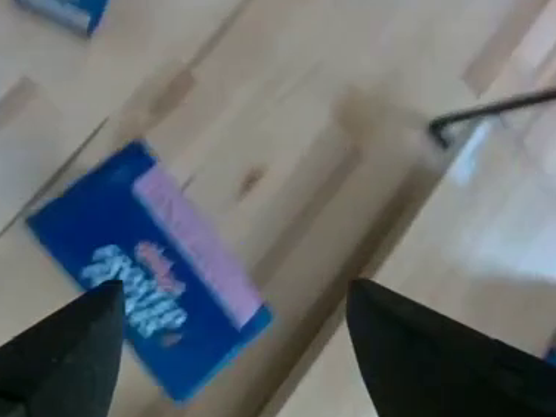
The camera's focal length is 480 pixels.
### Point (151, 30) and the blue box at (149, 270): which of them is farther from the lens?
Point (151, 30) is farther.

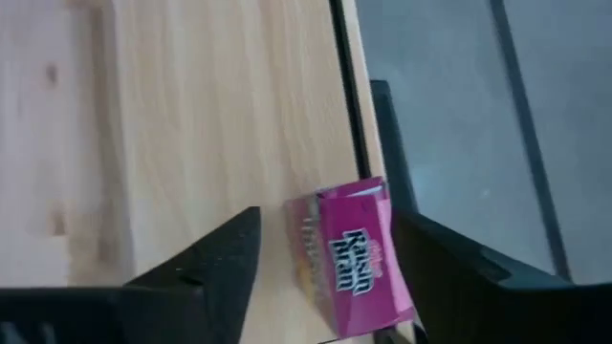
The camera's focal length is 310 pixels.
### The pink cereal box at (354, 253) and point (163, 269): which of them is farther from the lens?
The pink cereal box at (354, 253) is farther.

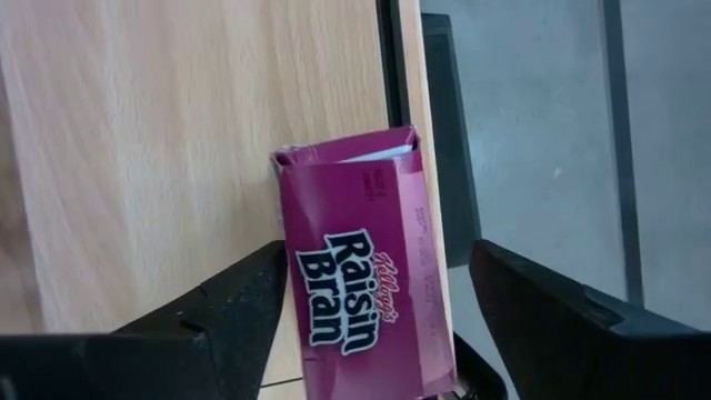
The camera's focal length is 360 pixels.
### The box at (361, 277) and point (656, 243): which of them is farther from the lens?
Point (656, 243) is farther.

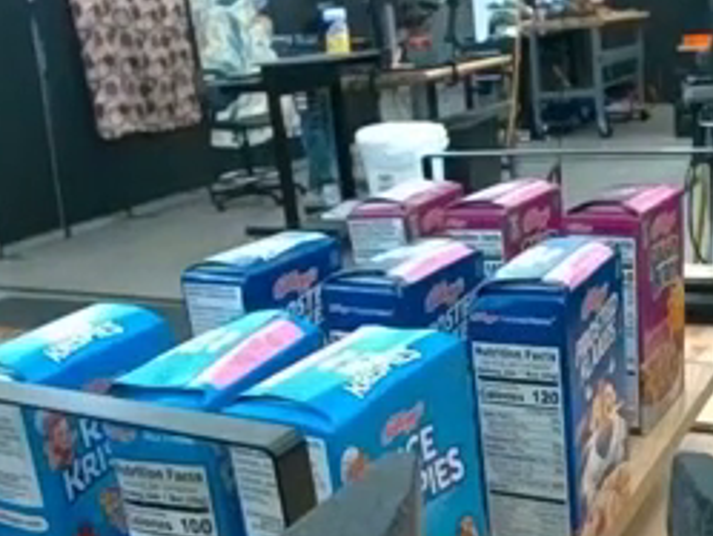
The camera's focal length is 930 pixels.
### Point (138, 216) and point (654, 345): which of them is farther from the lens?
Point (138, 216) is farther.

